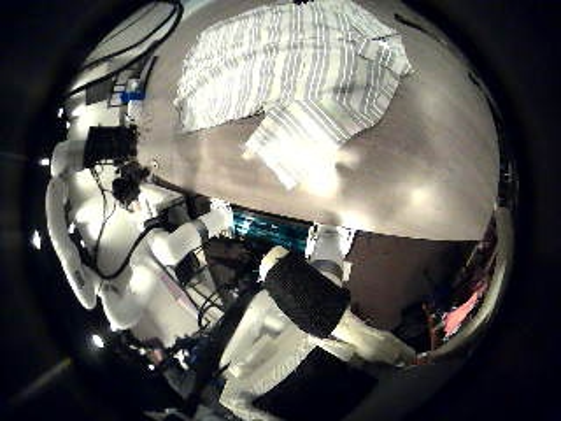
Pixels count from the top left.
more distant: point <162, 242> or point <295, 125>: Point <162, 242>
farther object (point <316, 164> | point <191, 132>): Point <191, 132>
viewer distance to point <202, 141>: 37.9 cm
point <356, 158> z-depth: 22.9 cm
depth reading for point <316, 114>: 22.4 cm
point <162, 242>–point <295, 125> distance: 47.6 cm
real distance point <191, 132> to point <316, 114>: 42.4 cm
